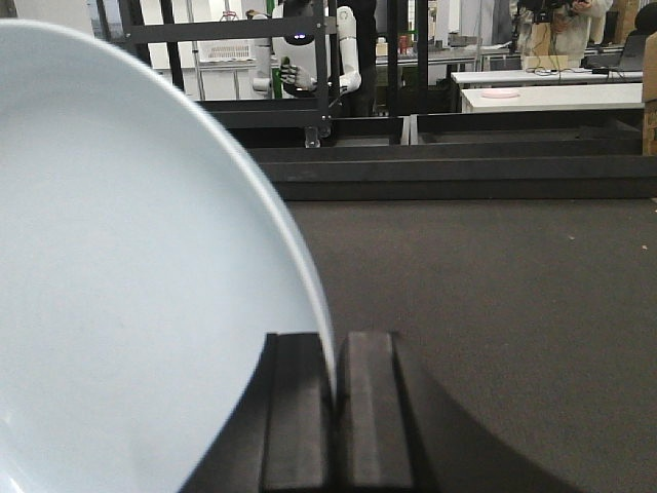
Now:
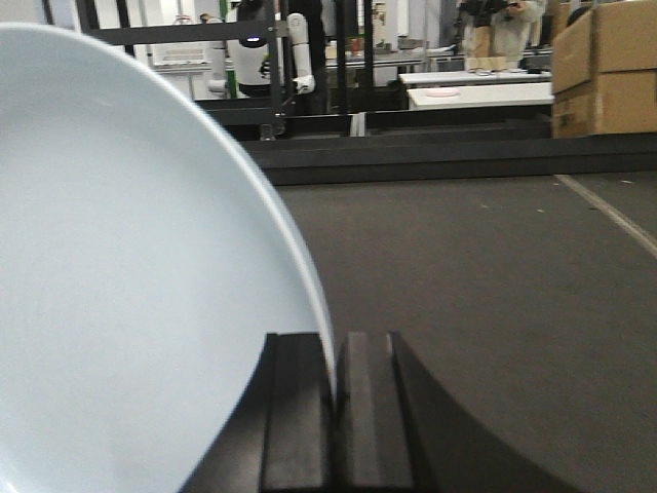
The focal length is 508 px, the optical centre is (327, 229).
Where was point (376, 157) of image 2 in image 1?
[434, 172]
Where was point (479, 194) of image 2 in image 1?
[557, 219]
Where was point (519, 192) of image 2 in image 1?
[606, 218]
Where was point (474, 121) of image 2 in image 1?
[538, 127]
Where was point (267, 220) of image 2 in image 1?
moved
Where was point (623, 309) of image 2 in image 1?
out of view
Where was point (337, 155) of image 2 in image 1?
[390, 168]
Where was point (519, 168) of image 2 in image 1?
[603, 189]
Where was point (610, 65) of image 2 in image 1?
out of view
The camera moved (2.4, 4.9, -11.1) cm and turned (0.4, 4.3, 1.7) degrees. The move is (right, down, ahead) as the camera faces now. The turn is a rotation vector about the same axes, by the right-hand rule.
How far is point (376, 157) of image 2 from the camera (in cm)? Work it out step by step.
Match in image 1: (434, 172)
Lens distortion: small
With the camera's turn undone = (434, 172) rotated by (-0.4, -4.3, -1.7) degrees = (393, 174)
Shift in x = 393 - 376 = 17 px
Pixels from centre = 393 - 327 = 66 px
Depth = (focal length · move right - pixels from centre · move ahead) / shift = (508 · 2.4 - 66 · (-11.1)) / 17 = (1219.2 - (-732.6)) / 17 = 1951.8 / 17 = 114.8 cm
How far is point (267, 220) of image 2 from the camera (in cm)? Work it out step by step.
Match in image 1: it moved, so can't triangulate
Estimated depth ≈ 13.4 cm
